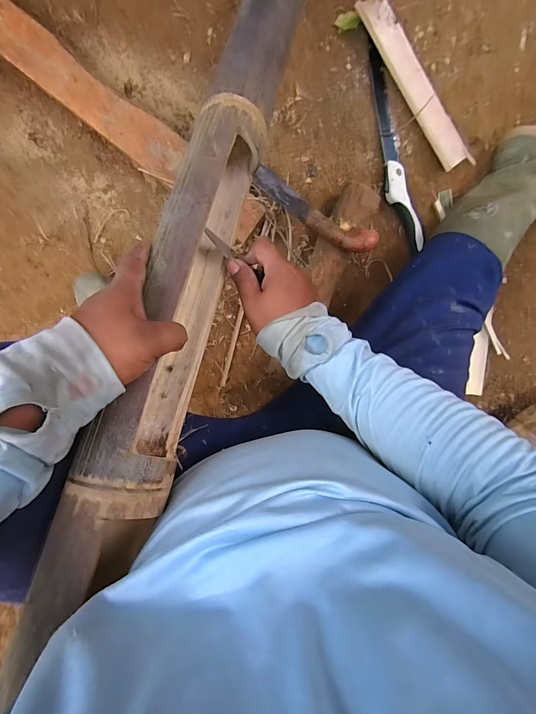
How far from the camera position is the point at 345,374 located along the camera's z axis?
317 millimetres

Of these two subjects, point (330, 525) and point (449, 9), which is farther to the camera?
point (449, 9)

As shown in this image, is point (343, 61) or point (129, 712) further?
point (343, 61)

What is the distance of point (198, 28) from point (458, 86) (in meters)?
0.532

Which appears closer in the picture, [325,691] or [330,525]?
[325,691]

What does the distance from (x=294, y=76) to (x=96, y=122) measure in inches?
15.15

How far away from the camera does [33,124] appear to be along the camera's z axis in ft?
2.148

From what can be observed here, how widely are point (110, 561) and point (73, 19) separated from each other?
2.988 feet

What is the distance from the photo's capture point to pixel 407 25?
2.213ft

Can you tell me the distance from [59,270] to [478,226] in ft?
2.682

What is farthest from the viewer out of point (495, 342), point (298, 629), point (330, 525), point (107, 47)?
point (495, 342)

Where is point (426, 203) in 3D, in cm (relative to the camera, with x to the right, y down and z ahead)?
(34.1, -33.1, 72.8)

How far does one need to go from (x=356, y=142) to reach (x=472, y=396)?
0.630 metres

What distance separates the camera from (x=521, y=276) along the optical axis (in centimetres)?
80.3

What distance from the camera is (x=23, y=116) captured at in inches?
25.72

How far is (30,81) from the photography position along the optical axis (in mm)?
642

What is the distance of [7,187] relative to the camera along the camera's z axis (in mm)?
658

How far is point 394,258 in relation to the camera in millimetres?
734

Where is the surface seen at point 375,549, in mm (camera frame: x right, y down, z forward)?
(62, 111, 196)

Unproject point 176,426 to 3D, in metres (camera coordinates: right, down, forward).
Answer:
(-0.089, 0.068, 0.329)

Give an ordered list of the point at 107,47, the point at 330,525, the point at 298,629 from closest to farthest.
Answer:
the point at 298,629, the point at 330,525, the point at 107,47

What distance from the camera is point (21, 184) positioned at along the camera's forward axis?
2.162 ft

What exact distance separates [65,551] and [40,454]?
0.246 feet
